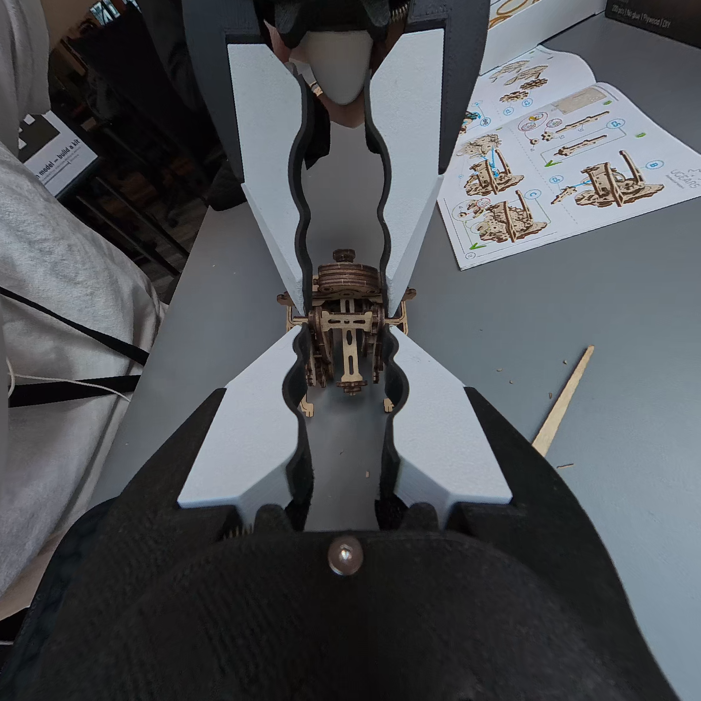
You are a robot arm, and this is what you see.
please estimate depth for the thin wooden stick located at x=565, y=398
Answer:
About 5.4 in
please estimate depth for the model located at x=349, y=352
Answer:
About 6.3 in
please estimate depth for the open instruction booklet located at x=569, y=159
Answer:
About 8.2 in
